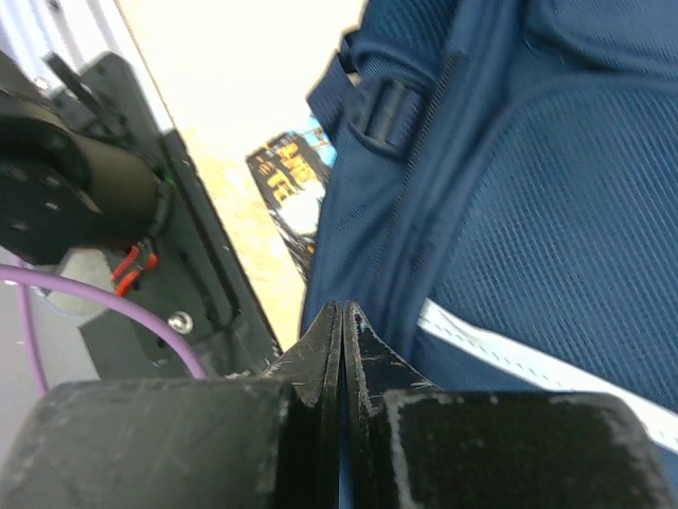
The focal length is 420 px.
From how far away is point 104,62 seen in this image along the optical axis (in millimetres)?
277

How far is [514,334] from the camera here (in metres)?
0.130

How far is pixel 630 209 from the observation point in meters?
0.129

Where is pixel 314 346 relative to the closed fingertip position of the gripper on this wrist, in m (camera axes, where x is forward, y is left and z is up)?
(-0.049, 0.007, -0.003)

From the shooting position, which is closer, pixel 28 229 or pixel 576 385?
pixel 576 385

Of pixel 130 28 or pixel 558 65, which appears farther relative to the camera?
pixel 130 28

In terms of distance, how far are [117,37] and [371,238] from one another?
0.803 ft

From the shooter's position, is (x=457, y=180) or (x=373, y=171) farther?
(x=373, y=171)

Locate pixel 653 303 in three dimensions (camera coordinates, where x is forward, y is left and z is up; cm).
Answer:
(12.4, -9.2, -1.3)

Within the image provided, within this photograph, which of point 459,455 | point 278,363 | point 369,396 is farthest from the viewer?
point 278,363

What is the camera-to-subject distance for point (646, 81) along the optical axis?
0.442 feet

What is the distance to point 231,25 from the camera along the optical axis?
0.261 meters

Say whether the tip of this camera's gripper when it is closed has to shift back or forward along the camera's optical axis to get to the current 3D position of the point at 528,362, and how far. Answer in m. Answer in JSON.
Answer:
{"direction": "back", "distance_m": 0.024}

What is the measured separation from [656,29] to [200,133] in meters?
0.236

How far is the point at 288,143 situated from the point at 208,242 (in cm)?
8.0

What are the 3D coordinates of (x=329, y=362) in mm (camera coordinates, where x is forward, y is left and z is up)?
(92, 4, -22)

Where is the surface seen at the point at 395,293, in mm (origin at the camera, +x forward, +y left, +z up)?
(154, -18, -12)

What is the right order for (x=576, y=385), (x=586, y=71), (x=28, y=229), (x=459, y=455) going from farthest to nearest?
(x=28, y=229), (x=586, y=71), (x=576, y=385), (x=459, y=455)

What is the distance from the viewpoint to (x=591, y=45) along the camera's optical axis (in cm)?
14.2

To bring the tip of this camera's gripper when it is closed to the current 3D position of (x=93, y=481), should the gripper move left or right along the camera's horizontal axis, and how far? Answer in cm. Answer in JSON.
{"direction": "left", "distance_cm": 1.7}

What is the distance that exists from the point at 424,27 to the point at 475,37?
0.028 meters

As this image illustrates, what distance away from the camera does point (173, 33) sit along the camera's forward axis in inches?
10.74

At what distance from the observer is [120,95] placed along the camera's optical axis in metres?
0.274

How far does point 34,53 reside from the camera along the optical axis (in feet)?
1.000

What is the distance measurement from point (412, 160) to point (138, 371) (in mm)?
225

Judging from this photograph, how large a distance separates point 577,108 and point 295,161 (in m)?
0.141

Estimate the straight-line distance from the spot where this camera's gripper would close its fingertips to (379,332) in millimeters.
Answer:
16
